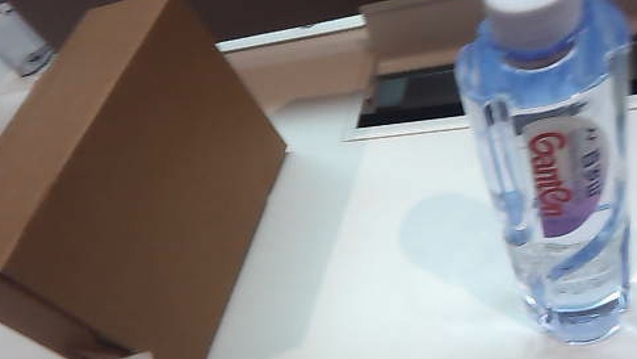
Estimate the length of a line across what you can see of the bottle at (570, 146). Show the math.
Actual size ≈ 5.8 cm
Edges: (476, 146), (625, 146)
Size in pixels = 625 − 476 = 149 px
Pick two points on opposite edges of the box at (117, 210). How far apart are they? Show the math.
Actual size ≈ 25.0 cm
Edges: (45, 345), (210, 38)
Size in pixels = √((210 − 45)² + (345 − 38)²) = 349 px
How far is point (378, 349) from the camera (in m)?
0.411
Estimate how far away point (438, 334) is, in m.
0.401
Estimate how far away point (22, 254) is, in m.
0.324
